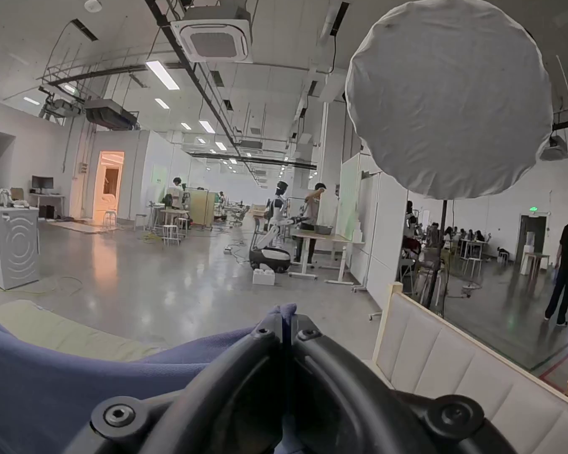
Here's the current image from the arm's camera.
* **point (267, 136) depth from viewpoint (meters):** 6.12
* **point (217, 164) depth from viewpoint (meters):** 6.57
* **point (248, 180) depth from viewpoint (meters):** 6.58
